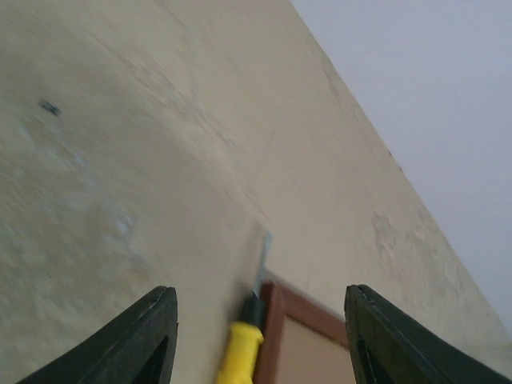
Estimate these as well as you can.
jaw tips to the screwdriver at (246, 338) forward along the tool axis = 52 millimetres
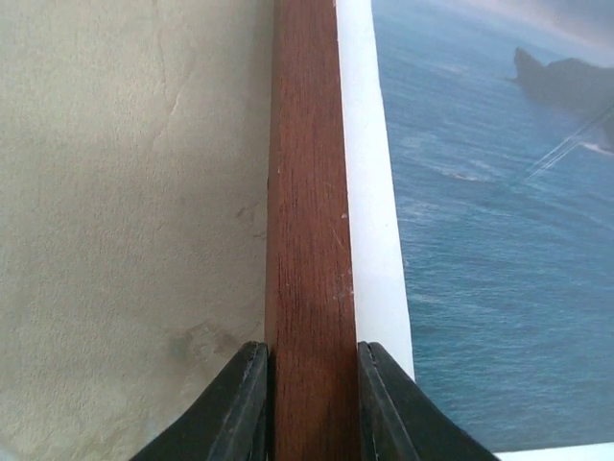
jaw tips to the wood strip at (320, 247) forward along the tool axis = 27 millimetres
